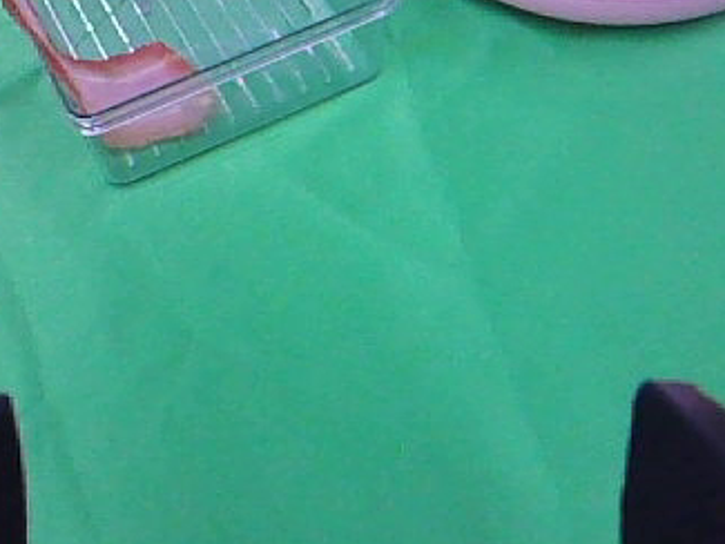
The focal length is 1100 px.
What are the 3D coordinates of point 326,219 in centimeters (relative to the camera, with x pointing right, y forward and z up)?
(-1.4, 41.6, 2.0)

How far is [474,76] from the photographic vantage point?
1.477 ft

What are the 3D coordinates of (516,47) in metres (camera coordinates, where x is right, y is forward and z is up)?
(0.065, 0.457, 0.094)

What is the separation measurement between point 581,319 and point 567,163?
0.222 ft

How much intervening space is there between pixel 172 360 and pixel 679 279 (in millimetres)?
183

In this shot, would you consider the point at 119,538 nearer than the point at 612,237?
Yes

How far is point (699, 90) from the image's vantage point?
44.5cm

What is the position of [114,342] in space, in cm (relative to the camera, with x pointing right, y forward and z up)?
(-8.8, 39.0, -2.5)

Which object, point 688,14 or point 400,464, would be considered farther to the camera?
point 688,14

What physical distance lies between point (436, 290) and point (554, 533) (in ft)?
0.303

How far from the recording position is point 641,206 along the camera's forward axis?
0.418 m

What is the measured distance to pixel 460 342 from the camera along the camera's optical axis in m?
0.390

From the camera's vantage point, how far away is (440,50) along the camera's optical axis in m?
0.458

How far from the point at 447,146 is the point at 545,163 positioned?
0.039 metres

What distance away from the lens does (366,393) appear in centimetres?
38.1

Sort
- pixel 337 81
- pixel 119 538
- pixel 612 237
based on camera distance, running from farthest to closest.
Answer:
pixel 337 81 → pixel 612 237 → pixel 119 538

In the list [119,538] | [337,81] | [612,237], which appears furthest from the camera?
[337,81]

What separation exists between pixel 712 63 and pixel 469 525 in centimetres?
21.9

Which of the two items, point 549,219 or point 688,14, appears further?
point 688,14

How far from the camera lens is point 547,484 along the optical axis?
36.5cm

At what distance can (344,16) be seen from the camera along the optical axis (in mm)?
404

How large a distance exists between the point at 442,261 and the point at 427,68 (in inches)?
3.69

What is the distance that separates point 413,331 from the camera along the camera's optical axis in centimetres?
39.2
